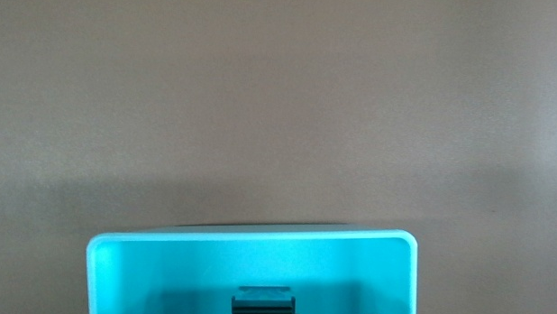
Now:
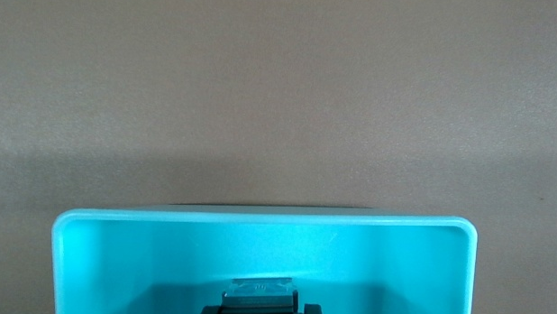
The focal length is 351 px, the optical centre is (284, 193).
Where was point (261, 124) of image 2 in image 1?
[251, 157]
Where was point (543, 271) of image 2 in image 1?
[498, 273]
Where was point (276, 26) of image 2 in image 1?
[260, 75]
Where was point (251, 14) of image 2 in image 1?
[240, 67]
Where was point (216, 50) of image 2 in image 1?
[211, 96]
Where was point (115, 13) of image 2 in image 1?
[128, 70]
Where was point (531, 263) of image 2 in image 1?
[487, 266]
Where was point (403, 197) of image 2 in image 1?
[373, 213]
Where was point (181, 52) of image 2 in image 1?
[183, 100]
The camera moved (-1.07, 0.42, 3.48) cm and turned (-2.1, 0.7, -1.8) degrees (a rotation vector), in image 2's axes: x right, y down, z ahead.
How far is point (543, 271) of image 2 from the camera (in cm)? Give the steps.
Match in image 1: (498, 273)
Lens distortion: small
Without the rotation = (498, 273) rotated by (2.1, -0.7, 1.8) degrees = (488, 266)
Disparity in x = 488 - 543 = -55 px
Pixels from centre = 488 - 284 = 204 px
Depth = (focal length * move right - pixels from centre * move ahead) / disparity = (351 * (-1.07) - 204 * 3.48) / (-55) = (-375.57 - 709.92) / (-55) = -1085.49 / (-55) = 19.7 cm
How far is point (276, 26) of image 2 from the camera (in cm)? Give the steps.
Match in image 1: (260, 75)
Lens distortion: small
Without the rotation = (260, 75) rotated by (2.1, -0.7, 1.8) degrees = (259, 60)
Disparity in y = 60 - 26 = 34 px
Pixels from centre = 60 - 193 = -133 px
Depth = (focal length * move down - pixels from centre * move ahead) / disparity = (351 * 0.42 - (-133) * 3.48) / 34 = (147.42 - (-462.84)) / 34 = 610.26 / 34 = 17.9 cm
